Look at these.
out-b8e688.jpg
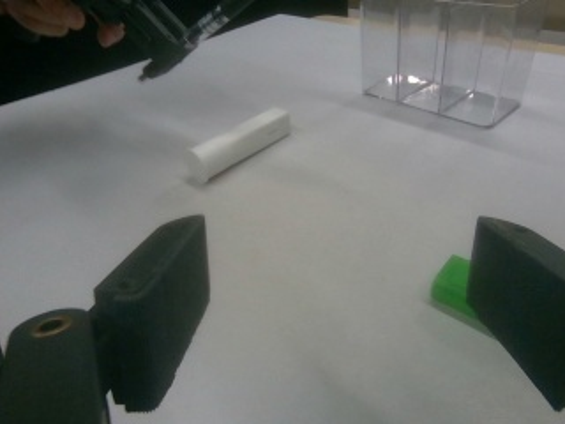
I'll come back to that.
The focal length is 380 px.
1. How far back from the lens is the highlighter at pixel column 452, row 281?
16.9 centimetres.
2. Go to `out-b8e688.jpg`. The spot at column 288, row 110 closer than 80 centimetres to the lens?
Yes.
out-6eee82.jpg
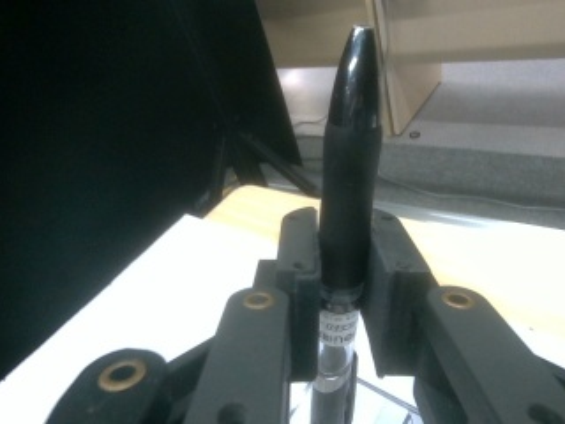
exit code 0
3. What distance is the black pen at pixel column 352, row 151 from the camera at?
7.8 centimetres.
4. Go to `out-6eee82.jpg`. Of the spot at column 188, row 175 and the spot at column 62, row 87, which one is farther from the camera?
The spot at column 188, row 175.
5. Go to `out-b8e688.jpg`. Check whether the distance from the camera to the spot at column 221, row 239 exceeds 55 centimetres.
No.
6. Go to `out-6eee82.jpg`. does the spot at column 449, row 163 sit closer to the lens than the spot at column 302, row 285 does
No.
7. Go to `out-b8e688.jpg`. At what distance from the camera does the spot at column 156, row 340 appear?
6.9 centimetres.
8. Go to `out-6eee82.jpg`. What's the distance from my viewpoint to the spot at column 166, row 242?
46.9 centimetres.
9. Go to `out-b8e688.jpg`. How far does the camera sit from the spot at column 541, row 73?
34.5 centimetres.
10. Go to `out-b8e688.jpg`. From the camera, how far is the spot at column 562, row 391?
6.8 centimetres.
